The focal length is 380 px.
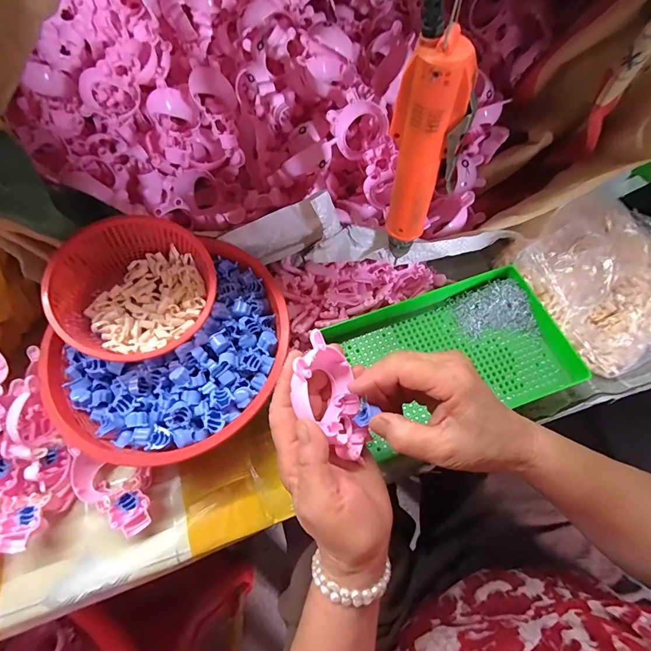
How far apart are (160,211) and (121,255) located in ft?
0.284

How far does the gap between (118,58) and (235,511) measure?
522 mm

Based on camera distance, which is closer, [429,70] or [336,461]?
[429,70]

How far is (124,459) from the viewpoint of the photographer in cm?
31.3

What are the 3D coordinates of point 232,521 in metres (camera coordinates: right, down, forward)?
(-0.088, 0.185, 0.358)

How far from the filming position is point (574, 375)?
1.294 ft

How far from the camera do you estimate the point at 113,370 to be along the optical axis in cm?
35.5

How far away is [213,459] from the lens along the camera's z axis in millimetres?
383

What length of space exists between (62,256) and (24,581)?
29.5 centimetres

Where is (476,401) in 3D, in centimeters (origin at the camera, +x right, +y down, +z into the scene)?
(10.0, 5.0, 25.1)

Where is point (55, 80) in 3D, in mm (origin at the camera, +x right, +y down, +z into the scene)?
(-316, -286, 445)

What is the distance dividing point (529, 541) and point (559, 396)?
157mm

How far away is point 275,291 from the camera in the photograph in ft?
1.232

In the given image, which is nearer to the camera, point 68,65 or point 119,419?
point 119,419

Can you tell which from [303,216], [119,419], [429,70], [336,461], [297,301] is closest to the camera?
[429,70]

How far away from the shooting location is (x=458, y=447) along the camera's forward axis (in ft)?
0.819

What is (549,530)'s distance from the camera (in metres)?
0.406

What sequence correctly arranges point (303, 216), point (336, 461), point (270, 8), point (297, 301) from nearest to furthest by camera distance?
point (336, 461) → point (303, 216) → point (297, 301) → point (270, 8)

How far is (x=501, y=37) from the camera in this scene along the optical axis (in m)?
0.455

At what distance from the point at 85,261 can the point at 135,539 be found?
263 millimetres

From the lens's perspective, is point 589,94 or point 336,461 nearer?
point 336,461

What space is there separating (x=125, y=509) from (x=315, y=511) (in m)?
0.222

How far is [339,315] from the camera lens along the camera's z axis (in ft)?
1.399
